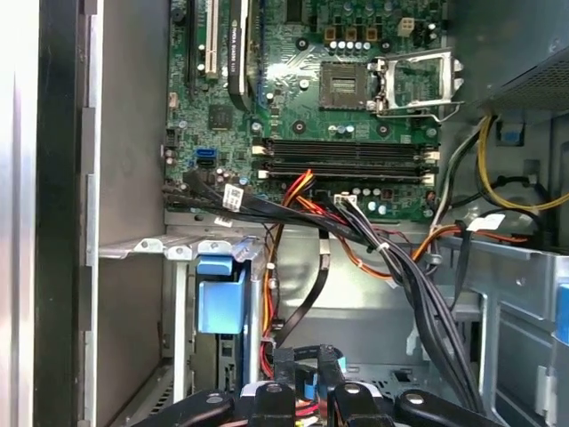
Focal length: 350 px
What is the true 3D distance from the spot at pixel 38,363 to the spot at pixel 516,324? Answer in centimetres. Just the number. 25.3
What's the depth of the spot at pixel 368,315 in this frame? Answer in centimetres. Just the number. 33.8
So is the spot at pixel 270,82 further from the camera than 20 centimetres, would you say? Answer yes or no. Yes.
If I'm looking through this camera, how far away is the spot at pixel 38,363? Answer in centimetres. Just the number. 16.5
